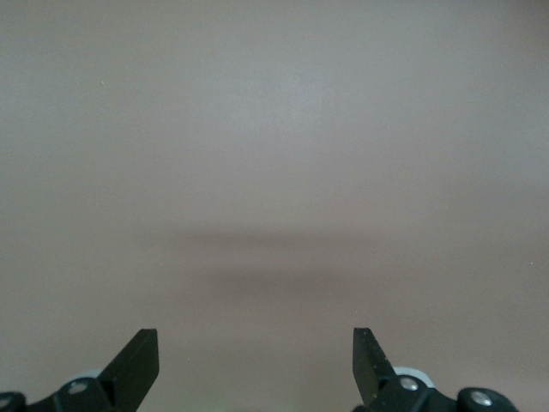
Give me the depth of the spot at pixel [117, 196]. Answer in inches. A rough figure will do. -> About 24 in
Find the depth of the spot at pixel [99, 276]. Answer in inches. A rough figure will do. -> About 25 in
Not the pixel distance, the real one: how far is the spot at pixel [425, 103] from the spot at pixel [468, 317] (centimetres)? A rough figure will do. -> About 41 cm
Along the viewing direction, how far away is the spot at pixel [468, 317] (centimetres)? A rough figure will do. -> About 63 cm
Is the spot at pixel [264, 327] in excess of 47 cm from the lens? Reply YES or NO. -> YES
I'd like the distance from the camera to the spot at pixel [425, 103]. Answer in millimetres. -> About 572 mm
